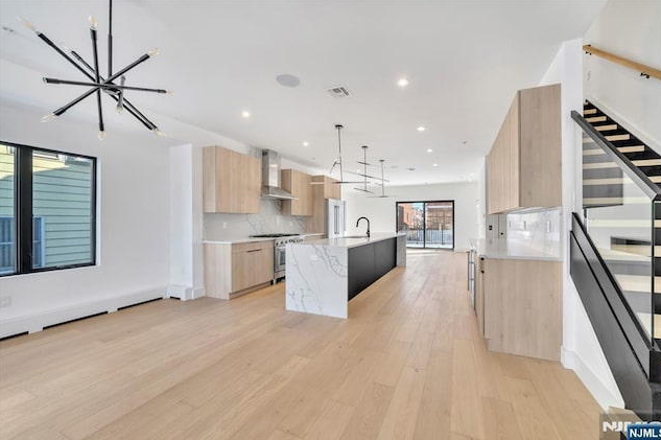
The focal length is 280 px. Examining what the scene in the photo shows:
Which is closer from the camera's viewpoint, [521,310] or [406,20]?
[406,20]

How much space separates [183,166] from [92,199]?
132 centimetres

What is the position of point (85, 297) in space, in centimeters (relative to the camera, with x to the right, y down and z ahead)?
(-329, 103, 380)

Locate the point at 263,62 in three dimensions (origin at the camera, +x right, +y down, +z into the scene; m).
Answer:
(-0.66, -1.56, 2.78)

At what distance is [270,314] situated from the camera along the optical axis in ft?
12.5

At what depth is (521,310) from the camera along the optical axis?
2.58 metres

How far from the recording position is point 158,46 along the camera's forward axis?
2.54m

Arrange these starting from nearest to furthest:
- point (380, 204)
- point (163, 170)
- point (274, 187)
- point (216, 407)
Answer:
point (216, 407) → point (163, 170) → point (274, 187) → point (380, 204)

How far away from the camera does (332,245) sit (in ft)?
12.7

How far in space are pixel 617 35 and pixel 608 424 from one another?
4.39 m

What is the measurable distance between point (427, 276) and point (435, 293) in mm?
1417

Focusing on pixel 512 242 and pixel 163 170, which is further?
pixel 163 170

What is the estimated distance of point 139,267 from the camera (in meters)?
4.45

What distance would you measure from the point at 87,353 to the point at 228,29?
10.6 feet

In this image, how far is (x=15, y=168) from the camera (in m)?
3.28

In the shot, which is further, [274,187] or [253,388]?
[274,187]

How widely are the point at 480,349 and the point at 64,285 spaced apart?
493 cm

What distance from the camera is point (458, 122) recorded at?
4.45m

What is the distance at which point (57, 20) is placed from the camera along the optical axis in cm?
223

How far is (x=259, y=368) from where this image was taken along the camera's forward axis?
2.40 metres

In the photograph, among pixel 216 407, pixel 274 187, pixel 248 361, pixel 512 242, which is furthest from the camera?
pixel 274 187

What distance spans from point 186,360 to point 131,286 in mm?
2501

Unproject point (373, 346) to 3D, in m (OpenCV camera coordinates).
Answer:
(0.43, 1.25, 2.80)
